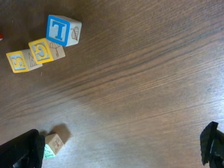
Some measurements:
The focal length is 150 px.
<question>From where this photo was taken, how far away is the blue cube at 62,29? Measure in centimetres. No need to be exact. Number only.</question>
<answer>19</answer>
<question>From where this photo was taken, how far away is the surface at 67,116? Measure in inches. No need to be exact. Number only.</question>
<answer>11</answer>
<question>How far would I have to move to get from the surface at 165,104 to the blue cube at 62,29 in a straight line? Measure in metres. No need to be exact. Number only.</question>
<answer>0.17</answer>
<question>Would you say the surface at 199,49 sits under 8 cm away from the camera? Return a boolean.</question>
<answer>false</answer>
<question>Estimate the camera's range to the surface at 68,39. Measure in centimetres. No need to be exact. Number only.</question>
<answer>19</answer>
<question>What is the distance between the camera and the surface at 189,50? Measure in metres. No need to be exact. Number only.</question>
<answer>0.18</answer>
